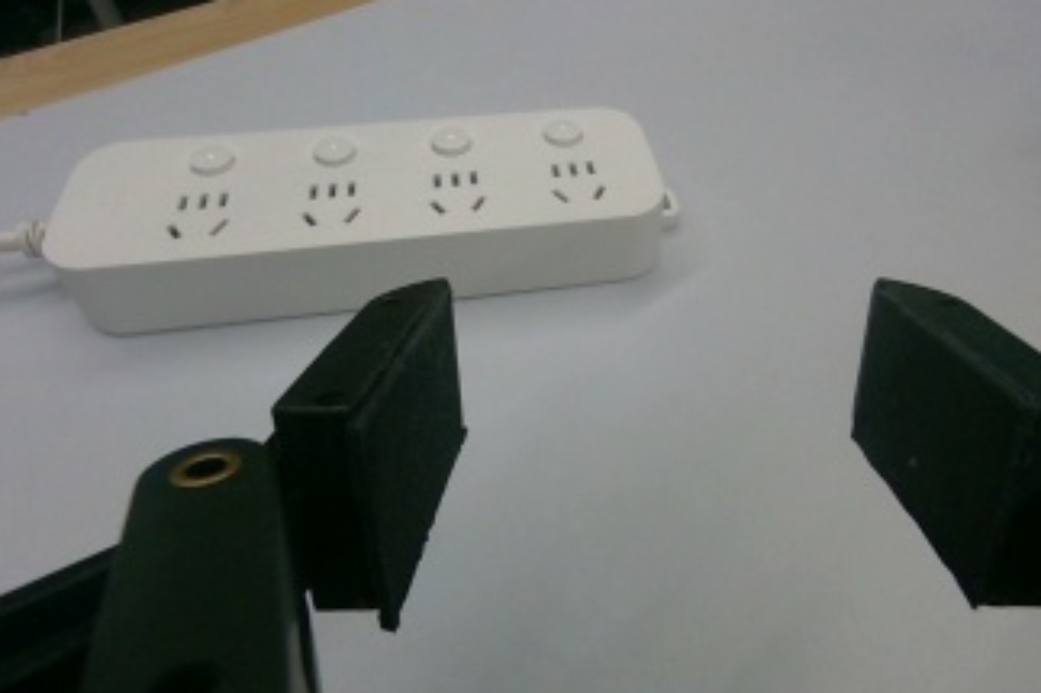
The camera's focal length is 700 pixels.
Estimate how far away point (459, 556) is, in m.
0.198
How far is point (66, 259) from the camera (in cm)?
21.6
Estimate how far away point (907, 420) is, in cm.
9.6
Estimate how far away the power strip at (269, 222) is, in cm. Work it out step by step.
Actual size ≈ 20.2 cm
Opposite edges: (42, 247), (658, 180)
Size in the image = √((658 - 42)² + (247 - 180)²) = 620 px
Depth = focal length · actual size / size in the image = 700 · 20.2 / 620 = 22.8 cm
